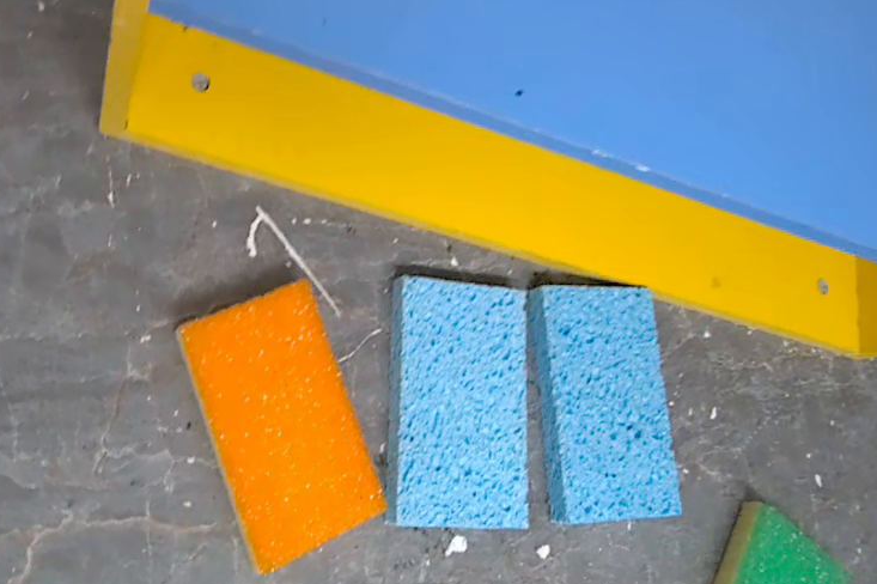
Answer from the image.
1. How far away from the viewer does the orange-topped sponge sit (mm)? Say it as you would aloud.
three hundred eighty-eight millimetres
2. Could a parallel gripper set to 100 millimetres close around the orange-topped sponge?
yes
